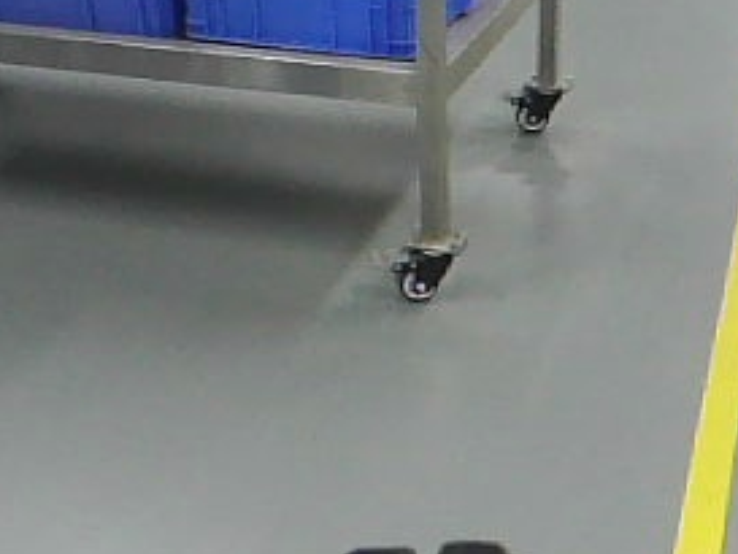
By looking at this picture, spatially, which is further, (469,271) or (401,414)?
(469,271)

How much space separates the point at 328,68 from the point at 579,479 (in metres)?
0.740

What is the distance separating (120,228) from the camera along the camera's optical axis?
245.1cm

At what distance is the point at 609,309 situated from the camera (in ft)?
6.928

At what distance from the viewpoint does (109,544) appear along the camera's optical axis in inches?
65.71

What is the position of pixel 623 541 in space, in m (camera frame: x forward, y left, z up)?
(1.621, -0.312, -0.326)

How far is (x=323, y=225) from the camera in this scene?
242.4 cm

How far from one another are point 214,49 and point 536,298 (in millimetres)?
646

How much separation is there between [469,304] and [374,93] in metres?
0.376

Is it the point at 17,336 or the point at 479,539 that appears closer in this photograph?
the point at 479,539

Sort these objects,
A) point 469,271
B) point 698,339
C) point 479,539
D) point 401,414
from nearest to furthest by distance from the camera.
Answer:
point 479,539 → point 401,414 → point 698,339 → point 469,271

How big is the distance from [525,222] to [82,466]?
955 millimetres

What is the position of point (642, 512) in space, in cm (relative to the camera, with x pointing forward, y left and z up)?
(167.1, -34.5, -29.8)

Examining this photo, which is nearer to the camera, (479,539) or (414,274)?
(479,539)

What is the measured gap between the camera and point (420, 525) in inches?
65.78

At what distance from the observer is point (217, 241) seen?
7.840 ft

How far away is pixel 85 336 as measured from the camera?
6.955 feet

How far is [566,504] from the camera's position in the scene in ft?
5.557

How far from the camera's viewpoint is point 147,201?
2.550 metres

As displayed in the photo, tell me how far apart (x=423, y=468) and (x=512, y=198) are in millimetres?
846

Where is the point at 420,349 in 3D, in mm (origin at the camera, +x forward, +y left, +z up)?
(2033, -78, -112)

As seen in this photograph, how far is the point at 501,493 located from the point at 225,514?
1.164 ft

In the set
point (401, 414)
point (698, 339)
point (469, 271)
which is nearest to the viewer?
point (401, 414)
